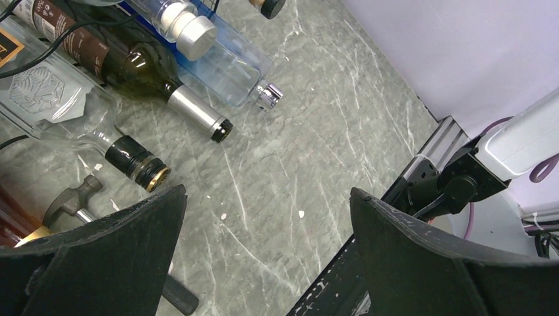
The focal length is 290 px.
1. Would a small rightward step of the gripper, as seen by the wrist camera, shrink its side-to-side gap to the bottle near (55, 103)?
no
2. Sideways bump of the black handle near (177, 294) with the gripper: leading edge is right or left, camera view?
left
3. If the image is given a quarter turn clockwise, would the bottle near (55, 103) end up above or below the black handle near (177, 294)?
above
